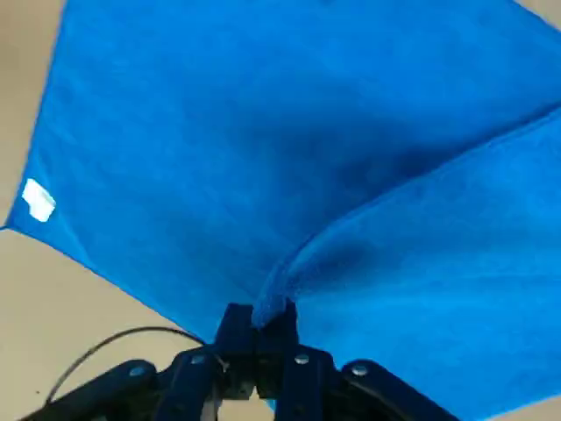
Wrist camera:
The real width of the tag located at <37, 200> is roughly 3.1 cm.
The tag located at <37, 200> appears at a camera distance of 29.9 cm.
